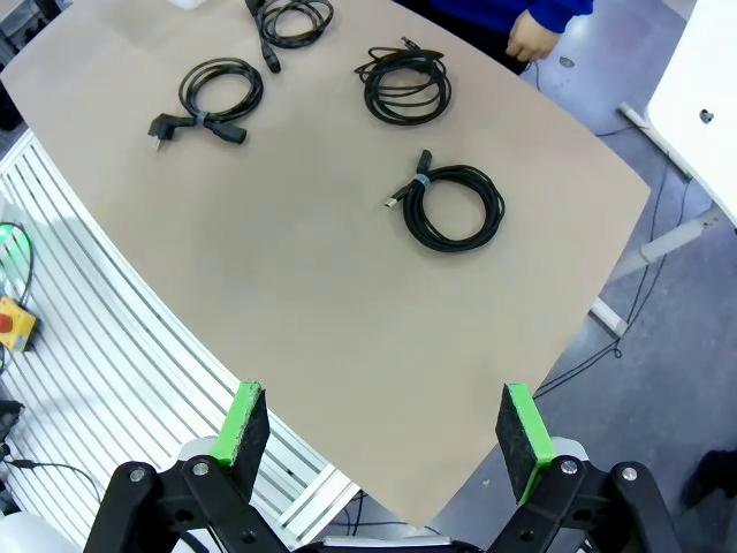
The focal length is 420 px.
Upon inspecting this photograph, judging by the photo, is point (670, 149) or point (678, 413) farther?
point (678, 413)

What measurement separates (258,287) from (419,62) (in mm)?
397

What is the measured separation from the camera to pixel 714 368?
4.609 ft

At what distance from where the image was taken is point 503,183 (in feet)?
1.736

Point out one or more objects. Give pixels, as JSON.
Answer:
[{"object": "tied cable", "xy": [220, 99]}, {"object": "plug cable", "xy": [290, 22]}, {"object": "slim cable", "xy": [416, 197]}, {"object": "loose cable", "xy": [407, 86]}]

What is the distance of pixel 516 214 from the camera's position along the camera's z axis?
51.9 cm

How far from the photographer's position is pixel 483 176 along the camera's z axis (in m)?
0.508

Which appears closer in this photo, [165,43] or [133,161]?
[133,161]

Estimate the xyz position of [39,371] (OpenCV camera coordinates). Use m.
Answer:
(-0.607, 0.157, 0.588)

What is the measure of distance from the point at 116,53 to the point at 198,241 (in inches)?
17.75

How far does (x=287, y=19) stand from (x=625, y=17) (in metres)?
2.513

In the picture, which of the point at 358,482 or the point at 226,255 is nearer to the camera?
the point at 358,482

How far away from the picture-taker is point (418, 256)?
1.645 feet

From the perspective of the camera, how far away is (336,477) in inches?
22.58

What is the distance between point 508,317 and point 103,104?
2.313 feet

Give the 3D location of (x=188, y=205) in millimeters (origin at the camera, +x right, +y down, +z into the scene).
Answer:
(-236, -107, 508)

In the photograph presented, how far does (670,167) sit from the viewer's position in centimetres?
163.1

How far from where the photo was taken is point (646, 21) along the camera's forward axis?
6.169 feet
